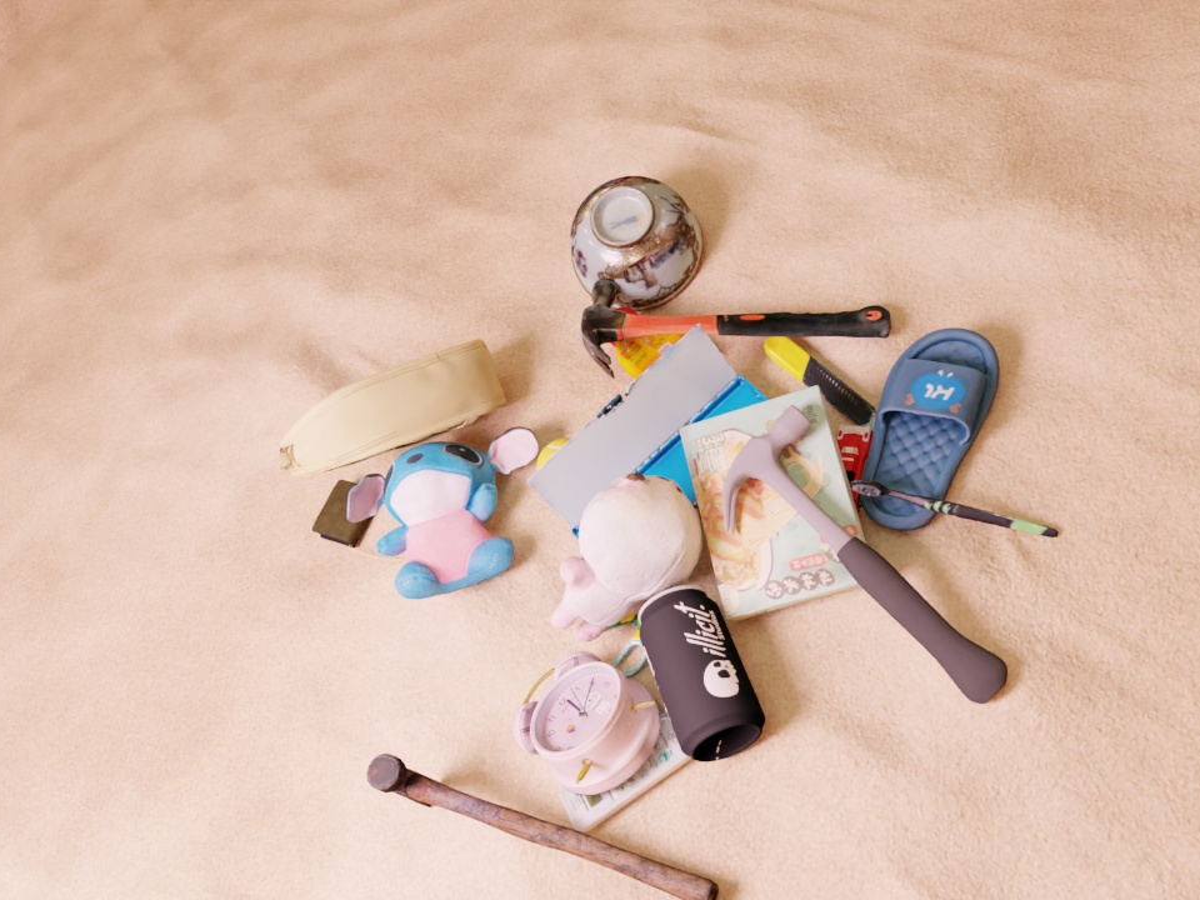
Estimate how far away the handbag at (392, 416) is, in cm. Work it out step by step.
Opposite edges: (279, 450), (497, 372)
Physical size across the view: about 26.0 cm
Size in the image = sqrt((497 - 279)^2 + (450 - 372)^2) = 232 px
Focal length: about 1150 px
Distance = focal length * physical size / size in the image = 1150 * 26.0 / 232 = 128.9 cm
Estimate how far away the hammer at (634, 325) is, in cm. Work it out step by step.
Opposite edges: (583, 310), (885, 337)
Physical size across the view: about 32.3 cm
Size in the image = sqrt((885 - 583)^2 + (337 - 310)^2) = 303 px
Distance = focal length * physical size / size in the image = 1150 * 32.3 / 303 = 122.6 cm
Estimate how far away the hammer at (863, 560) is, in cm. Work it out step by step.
Opposite edges: (769, 429), (988, 701)
Physical size across the view: about 31.1 cm
Size in the image = sqrt((988 - 769)^2 + (701 - 429)^2) = 349 px
Distance = focal length * physical size / size in the image = 1150 * 31.1 / 349 = 102.5 cm
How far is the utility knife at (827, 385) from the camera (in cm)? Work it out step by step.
Opposite edges: (766, 338), (872, 420)
Physical size across the view: about 13.9 cm
Size in the image = sqrt((872 - 766)^2 + (420 - 338)^2) = 134 px
Distance = focal length * physical size / size in the image = 1150 * 13.9 / 134 = 119.3 cm
